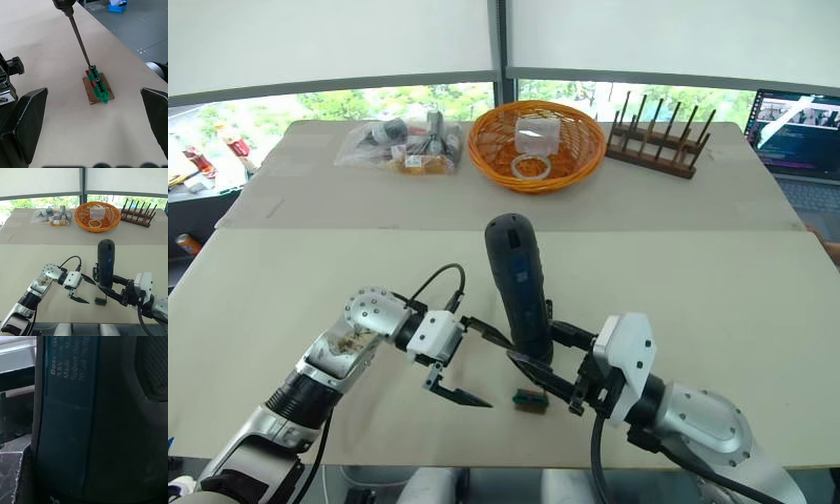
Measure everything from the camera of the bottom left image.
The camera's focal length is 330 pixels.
<question>Could you estimate how far the spot at (35, 476) is from the camera? (in cm)</question>
<answer>8.1</answer>
<question>Compare the depth of the spot at (6, 369) and the spot at (111, 432); which is closer to the camera?</question>
<answer>spot at (111, 432)</answer>
<question>Need depth of the spot at (158, 389) from the camera. (in cm)</question>
<answer>6.5</answer>
<question>Estimate how far from the lens the spot at (116, 474) is. (in cm)</question>
<answer>7.0</answer>
<question>Find the distance between the spot at (85, 427) and the camera. (in cm)</question>
<answer>6.7</answer>
<question>camera to the spot at (55, 420) distance pls
(in cm)</question>
<answer>7.1</answer>
<question>Between the spot at (116, 474) and the spot at (158, 389), what's the distance? (in cm)</question>
<answer>2.0</answer>
